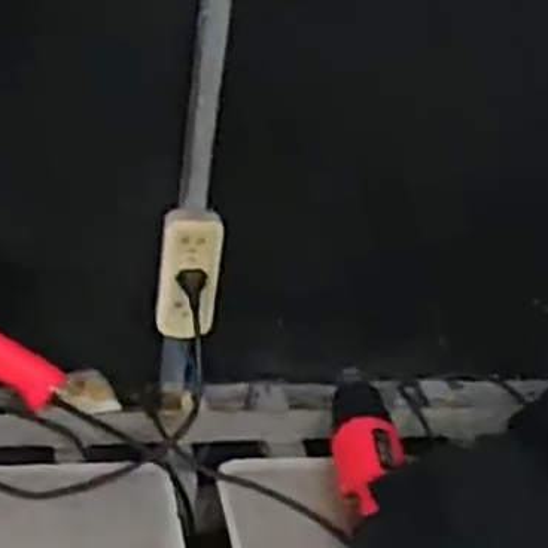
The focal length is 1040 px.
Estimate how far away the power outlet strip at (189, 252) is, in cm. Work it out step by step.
Edge pixels: (195, 210), (183, 339)
Real size ≈ 13.1 cm
Size in the image = √((195 − 183)² + (339 − 210)²) = 130 px
Depth = focal length × real size ÷ size in the image = 1040 × 13.1 ÷ 130 = 104.8 cm
